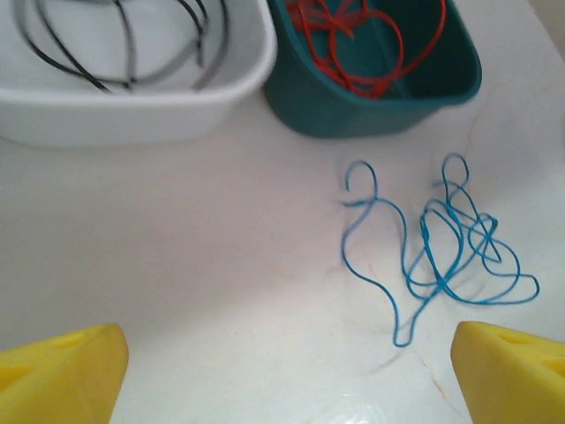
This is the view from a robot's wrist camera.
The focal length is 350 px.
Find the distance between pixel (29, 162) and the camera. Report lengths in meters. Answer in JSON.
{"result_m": 0.179}
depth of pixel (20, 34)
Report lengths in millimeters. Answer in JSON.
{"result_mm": 194}
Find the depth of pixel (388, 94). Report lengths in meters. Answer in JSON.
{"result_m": 0.301}
